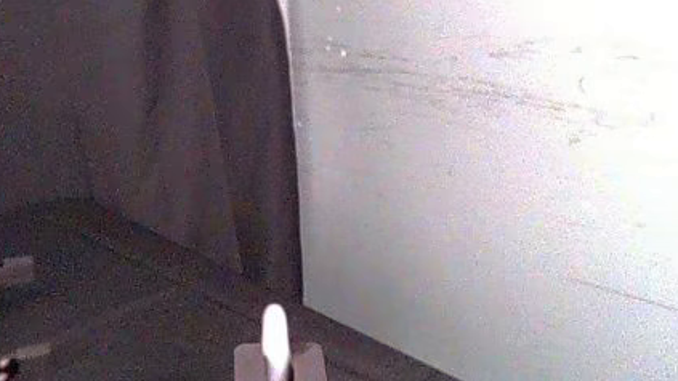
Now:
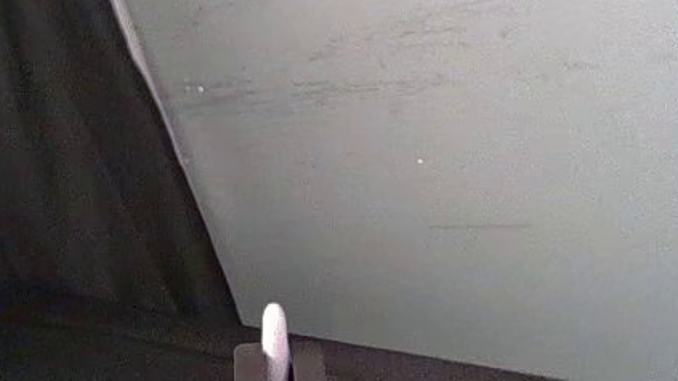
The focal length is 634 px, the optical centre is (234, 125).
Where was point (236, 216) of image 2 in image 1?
[335, 199]
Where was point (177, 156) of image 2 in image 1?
[291, 116]
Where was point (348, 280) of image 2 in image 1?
[443, 304]
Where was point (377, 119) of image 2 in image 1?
[550, 143]
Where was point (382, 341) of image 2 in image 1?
[458, 379]
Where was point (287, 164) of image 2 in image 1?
[418, 161]
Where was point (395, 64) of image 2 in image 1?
[598, 88]
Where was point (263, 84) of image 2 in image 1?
[421, 67]
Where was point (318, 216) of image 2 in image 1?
[433, 227]
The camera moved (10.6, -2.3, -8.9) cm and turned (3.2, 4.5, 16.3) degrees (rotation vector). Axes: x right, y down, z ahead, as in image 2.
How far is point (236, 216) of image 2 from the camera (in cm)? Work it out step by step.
In image 1: (335, 199)
Lens distortion: small
Corrected for the turn = (335, 199) rotated by (-3.2, -4.5, -16.3) degrees = (307, 209)
Disparity in x = 307 - 236 = 71 px
Pixels from centre = 307 - 234 = 73 px
Depth = (focal length × move right - pixels from centre × move ahead) / disparity = (634 × 10.6 - 73 × (-8.9)) / 71 = (6720.4 - (-649.7)) / 71 = 7370.1 / 71 = 103.8 cm
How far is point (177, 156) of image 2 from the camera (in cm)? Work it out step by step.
In image 1: (291, 116)
Lens distortion: small
Corrected for the turn = (291, 116) rotated by (-3.2, -4.5, -16.3) degrees = (242, 142)
Disparity in x = 242 - 177 = 65 px
Pixels from centre = 242 - 234 = 8 px
Depth = (focal length × move right - pixels from centre × move ahead) / disparity = (634 × 10.6 - 8 × (-8.9)) / 65 = (6720.4 - (-71.2)) / 65 = 6791.6 / 65 = 104.5 cm
